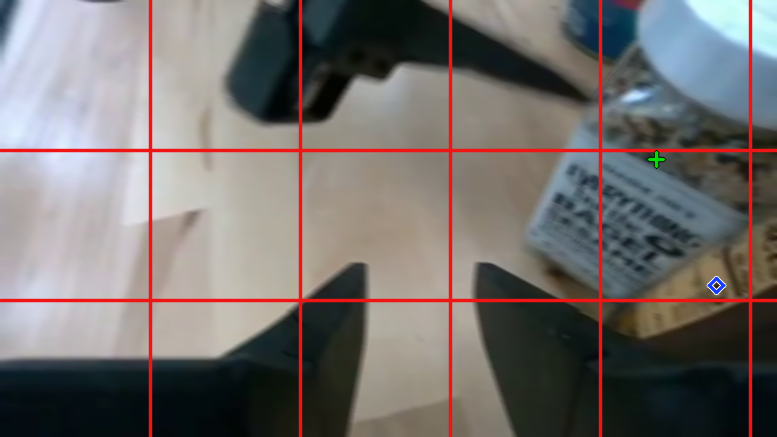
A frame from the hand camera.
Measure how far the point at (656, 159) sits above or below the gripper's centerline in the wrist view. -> Up: 0.037 metres.
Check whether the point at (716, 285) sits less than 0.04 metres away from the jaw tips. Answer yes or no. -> No.
